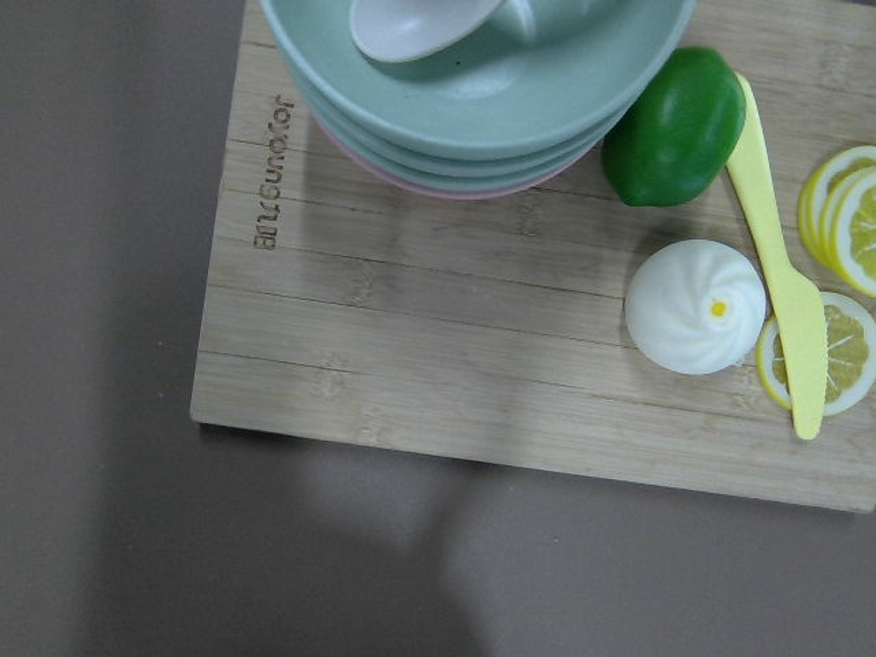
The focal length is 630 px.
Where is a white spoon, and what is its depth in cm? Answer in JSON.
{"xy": [393, 30], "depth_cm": 23.1}
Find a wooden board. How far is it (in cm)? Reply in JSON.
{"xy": [412, 322], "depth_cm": 29.7}
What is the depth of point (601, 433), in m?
0.30
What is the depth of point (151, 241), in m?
0.31
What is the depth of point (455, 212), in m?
0.30
